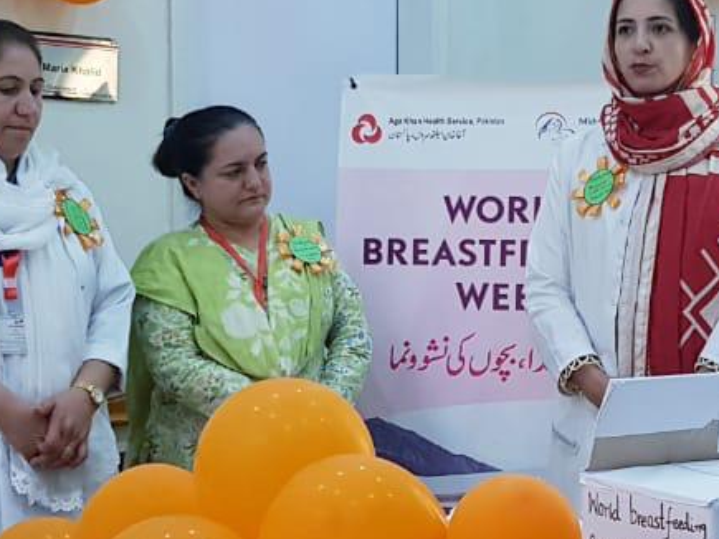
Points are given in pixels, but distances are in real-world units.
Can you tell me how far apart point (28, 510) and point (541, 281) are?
1.11m

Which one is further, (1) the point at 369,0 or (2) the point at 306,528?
(1) the point at 369,0

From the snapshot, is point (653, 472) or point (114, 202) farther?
point (114, 202)

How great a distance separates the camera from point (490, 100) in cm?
370

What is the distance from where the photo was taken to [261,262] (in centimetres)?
322

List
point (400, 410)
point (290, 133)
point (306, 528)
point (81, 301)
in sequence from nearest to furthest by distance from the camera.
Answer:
point (306, 528) < point (81, 301) < point (400, 410) < point (290, 133)

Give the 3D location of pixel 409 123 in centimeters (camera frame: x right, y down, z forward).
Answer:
(12, -36, 372)

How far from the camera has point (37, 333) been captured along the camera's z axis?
9.36ft

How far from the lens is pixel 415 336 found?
12.0 feet

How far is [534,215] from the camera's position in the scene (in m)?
3.65

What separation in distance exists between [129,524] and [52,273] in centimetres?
132

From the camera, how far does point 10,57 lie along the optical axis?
2.84m

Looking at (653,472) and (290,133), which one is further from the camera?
(290,133)

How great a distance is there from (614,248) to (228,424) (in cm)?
160

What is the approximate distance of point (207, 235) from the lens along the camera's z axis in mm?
3213

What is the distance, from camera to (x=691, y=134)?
2.92 m

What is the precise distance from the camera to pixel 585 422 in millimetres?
3007

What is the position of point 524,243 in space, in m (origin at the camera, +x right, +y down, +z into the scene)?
(0.40, -0.06, 3.64)

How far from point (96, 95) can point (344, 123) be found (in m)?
0.64

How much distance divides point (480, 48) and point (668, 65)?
6.28ft

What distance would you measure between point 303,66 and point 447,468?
1.48m

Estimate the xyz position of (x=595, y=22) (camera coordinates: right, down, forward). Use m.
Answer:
(0.70, -0.73, 4.42)

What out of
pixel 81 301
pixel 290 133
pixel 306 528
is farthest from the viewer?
pixel 290 133
